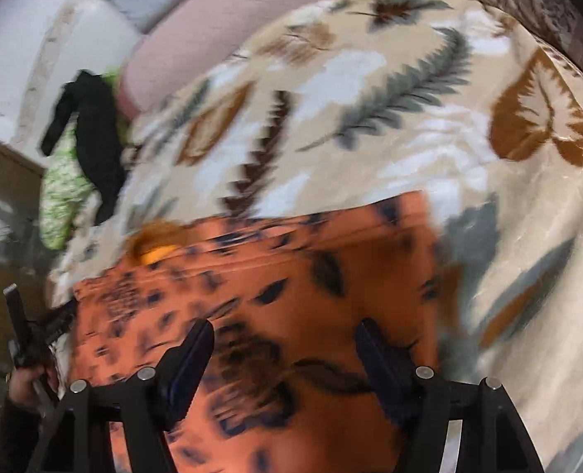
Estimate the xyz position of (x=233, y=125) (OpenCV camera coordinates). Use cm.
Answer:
(-7.2, -14.1, 29.6)

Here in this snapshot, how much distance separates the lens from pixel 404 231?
0.109 metres

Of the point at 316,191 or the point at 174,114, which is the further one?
the point at 174,114

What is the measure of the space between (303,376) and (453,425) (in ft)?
0.270

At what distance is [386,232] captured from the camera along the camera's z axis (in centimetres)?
11.5

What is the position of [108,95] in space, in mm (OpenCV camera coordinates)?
(-496, -402, 485)

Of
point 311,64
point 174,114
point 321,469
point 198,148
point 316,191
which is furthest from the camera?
point 174,114

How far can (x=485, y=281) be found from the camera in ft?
0.337

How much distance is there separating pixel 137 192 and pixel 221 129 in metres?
0.210

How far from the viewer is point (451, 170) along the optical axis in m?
0.137

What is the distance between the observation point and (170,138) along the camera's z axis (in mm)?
399

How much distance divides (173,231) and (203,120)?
0.715 ft

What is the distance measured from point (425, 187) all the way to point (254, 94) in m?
0.263

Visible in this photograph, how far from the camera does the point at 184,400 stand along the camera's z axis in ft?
0.227

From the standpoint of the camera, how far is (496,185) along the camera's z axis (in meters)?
0.114

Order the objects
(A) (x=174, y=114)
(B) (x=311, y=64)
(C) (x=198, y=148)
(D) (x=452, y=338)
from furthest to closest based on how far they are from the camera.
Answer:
(A) (x=174, y=114) → (C) (x=198, y=148) → (B) (x=311, y=64) → (D) (x=452, y=338)

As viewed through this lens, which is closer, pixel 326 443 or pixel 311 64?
pixel 326 443

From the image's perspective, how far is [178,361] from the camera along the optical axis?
78 mm

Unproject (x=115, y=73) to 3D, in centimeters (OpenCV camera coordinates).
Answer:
(-54.2, -52.9, 53.0)

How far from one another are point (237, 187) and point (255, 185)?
24 mm

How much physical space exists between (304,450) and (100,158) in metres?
0.641

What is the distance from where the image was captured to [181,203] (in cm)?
28.9

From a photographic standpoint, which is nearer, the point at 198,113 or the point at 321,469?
the point at 321,469
